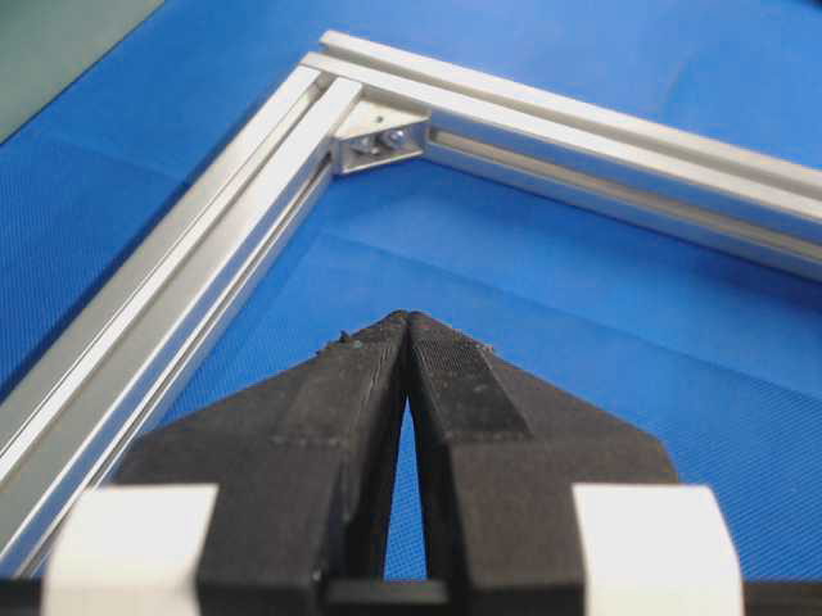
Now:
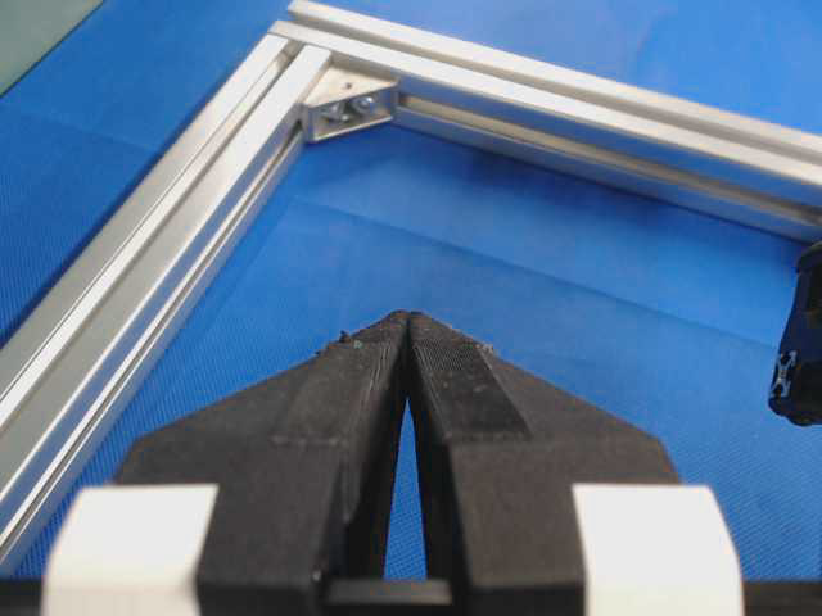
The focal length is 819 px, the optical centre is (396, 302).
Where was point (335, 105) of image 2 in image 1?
[366, 138]
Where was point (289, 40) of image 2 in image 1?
[320, 72]
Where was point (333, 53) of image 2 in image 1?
[364, 85]
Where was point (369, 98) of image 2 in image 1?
[399, 131]
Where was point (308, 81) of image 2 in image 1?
[339, 113]
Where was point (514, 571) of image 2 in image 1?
on the gripper
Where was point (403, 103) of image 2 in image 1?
[434, 138]
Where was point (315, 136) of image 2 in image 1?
[344, 169]
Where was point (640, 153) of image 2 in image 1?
[675, 194]
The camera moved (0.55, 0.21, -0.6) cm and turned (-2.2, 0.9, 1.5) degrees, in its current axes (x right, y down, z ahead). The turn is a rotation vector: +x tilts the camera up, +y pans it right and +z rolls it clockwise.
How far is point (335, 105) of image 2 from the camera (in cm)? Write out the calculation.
In image 1: (366, 138)
Lens distortion: small
Corrected for the turn = (366, 138) rotated by (2.2, -0.9, -1.5) degrees = (348, 106)
Parallax in x = 348 - 335 = 13 px
Pixels from centre = 348 - 396 = -48 px
Depth = (focal length × move right - pixels from centre × move ahead) / parallax = (819 × 0.55 - (-48) × (-0.6)) / 13 = (450.45 - 28.8) / 13 = 421.65 / 13 = 32.4 cm
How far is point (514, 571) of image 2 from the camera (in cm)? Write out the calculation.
In image 1: it moves with the camera, so can't triangulate
Depth ≈ 6.2 cm
